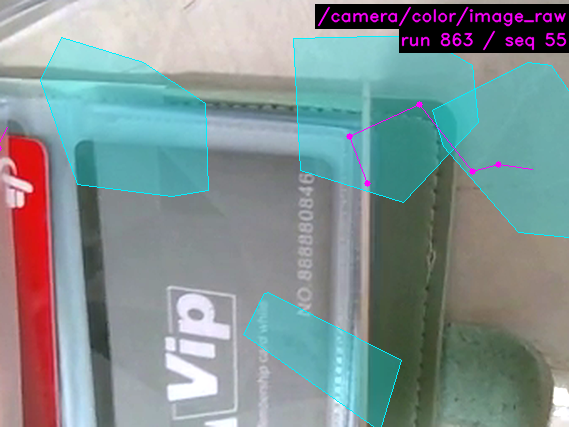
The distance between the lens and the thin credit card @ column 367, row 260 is 0.113 m.
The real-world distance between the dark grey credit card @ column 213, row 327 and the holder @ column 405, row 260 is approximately 0.041 m.
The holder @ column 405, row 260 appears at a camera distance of 0.118 m.
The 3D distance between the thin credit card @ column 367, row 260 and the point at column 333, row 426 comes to 0.036 m.
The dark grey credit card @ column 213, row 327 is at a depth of 0.131 m.
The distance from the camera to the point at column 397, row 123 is 0.115 m.
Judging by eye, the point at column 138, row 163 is 0.131 m from the camera.
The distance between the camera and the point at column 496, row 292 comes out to 0.117 m.
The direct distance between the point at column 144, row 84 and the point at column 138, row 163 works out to 0.018 m.
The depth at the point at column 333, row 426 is 0.126 m.
